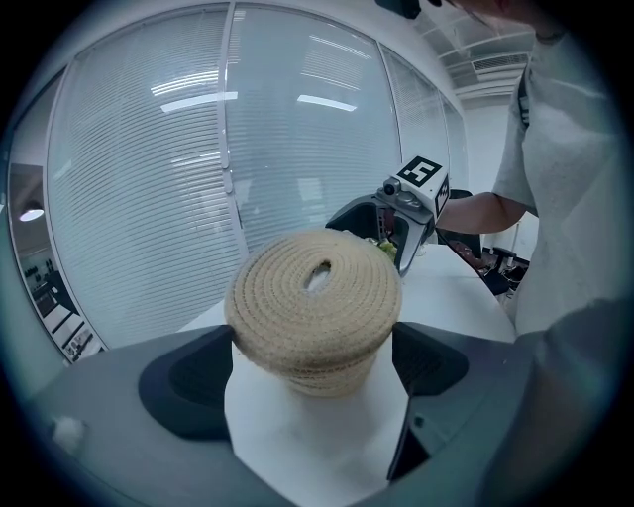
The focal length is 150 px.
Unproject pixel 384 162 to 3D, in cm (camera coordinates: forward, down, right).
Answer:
(82.4, -57.8, 43.1)

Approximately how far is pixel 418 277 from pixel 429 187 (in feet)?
0.828

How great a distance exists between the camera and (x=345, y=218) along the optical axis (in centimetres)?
26.1

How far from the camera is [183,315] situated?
0.565 m

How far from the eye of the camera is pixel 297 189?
644mm

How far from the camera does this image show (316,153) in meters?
0.630

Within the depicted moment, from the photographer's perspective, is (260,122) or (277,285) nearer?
(277,285)

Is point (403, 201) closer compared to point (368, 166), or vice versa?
point (403, 201)

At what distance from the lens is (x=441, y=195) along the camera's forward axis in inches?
6.93

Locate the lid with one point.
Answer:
(315, 298)

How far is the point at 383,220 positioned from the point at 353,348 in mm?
232

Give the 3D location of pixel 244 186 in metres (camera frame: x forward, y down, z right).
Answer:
(0.540, -0.269, -0.297)

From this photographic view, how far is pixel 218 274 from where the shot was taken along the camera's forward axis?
59.6cm

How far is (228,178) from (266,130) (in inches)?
10.37

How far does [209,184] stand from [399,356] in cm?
70.9

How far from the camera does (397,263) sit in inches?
6.77

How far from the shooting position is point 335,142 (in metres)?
0.650
